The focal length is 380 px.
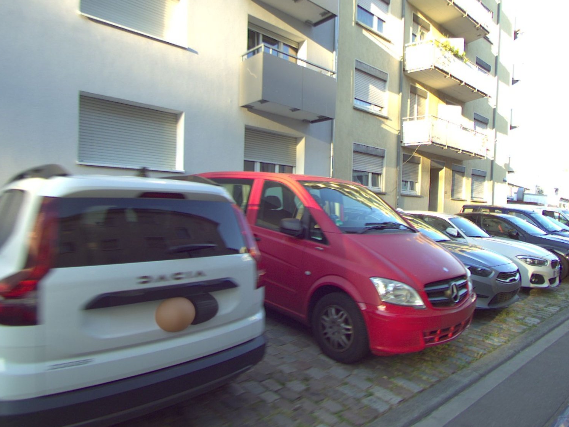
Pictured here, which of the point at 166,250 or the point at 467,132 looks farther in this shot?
the point at 467,132

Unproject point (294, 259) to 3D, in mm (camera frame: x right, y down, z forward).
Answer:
(107, 488, 4196)

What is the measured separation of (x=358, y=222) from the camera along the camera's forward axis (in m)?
4.11

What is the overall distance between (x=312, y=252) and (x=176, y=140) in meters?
6.10

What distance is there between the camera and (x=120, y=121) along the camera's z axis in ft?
26.7

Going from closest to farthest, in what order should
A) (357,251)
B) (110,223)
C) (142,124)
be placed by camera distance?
(110,223) < (357,251) < (142,124)

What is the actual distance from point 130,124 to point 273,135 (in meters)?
4.11

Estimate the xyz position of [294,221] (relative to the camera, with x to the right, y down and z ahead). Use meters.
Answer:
(0.11, 0.08, 4.09)

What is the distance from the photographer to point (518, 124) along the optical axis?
957 inches

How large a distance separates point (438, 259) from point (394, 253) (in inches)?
21.4

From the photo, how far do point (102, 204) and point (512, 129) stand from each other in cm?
2613

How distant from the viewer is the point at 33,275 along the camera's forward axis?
9.29 ft

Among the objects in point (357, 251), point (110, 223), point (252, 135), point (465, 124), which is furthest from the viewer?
point (465, 124)

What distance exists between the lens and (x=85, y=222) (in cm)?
197

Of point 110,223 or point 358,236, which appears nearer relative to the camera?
point 110,223

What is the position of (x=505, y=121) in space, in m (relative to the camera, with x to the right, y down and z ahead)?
(12.83, -5.11, 22.25)

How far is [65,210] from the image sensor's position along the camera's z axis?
6.37 ft

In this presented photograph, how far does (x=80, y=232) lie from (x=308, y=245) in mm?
2529

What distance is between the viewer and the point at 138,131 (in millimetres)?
8374

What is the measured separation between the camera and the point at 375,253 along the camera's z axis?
362 cm

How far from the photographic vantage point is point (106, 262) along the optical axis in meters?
3.34

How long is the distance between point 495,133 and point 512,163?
3577 millimetres

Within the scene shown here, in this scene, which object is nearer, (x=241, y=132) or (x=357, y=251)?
(x=357, y=251)
